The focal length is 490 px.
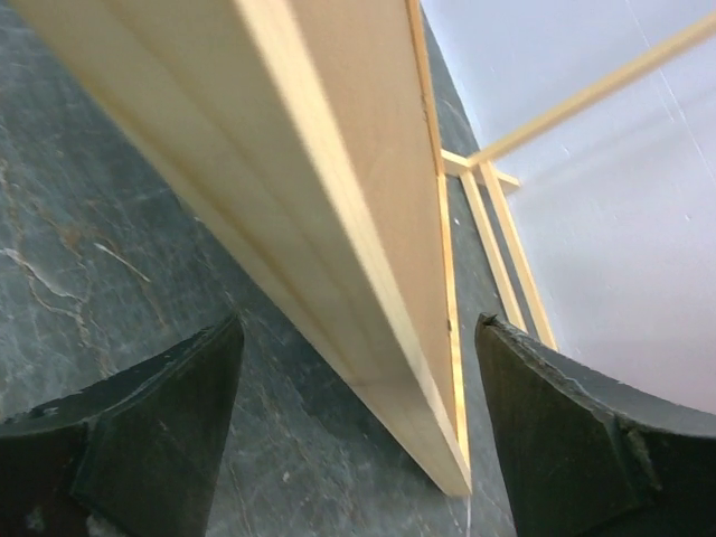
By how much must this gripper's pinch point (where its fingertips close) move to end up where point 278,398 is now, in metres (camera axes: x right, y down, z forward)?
(-0.050, 0.065, 0.155)

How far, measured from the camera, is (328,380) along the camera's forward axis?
340mm

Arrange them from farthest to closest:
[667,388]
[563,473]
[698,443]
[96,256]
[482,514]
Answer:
[667,388], [482,514], [96,256], [563,473], [698,443]

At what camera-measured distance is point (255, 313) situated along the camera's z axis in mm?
316

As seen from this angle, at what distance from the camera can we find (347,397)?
346mm

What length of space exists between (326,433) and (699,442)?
29.3 centimetres

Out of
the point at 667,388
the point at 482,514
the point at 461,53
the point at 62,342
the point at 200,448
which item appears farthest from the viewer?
the point at 461,53

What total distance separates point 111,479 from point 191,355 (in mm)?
39

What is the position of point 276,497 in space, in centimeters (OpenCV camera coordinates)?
(-4.7, 13.3, 27.9)

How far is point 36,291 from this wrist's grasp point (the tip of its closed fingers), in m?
0.173

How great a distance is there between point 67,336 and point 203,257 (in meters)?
0.091

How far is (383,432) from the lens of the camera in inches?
14.10

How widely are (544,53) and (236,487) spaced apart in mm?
664

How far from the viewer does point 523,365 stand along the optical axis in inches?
3.99

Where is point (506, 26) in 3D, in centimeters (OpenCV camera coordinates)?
(21.5, -35.2, 69.7)

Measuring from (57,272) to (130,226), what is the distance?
0.048 m

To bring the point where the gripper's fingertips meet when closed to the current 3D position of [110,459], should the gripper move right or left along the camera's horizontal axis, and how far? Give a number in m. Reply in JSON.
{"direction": "left", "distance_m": 0.036}

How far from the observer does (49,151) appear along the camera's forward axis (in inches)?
10.18

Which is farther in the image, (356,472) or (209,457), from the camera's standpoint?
(356,472)

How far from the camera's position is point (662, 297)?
1.945 ft

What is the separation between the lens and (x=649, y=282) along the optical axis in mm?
601

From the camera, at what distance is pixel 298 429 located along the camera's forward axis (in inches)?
12.07

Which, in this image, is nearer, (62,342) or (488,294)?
(62,342)

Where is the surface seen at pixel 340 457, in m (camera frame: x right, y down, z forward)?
(-0.011, 0.126, 0.322)

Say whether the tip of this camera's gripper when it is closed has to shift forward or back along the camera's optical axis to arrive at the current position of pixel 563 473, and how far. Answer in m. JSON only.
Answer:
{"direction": "back", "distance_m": 0.068}

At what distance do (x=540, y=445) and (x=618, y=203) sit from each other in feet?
2.037

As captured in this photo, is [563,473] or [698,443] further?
[563,473]
